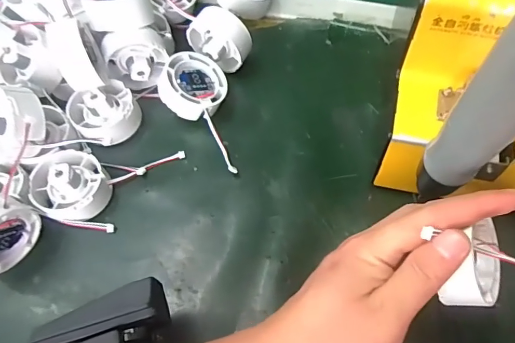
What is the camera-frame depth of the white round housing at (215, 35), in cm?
38.2
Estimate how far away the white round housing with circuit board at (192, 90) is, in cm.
36.7
